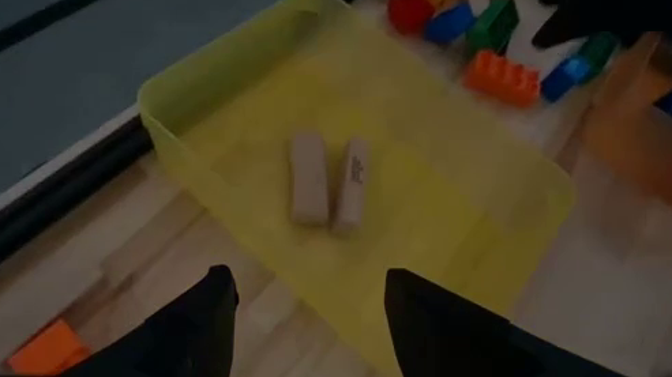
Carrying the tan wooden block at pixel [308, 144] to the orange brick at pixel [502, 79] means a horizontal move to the right in the frame.
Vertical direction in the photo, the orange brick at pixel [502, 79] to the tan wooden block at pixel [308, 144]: down.
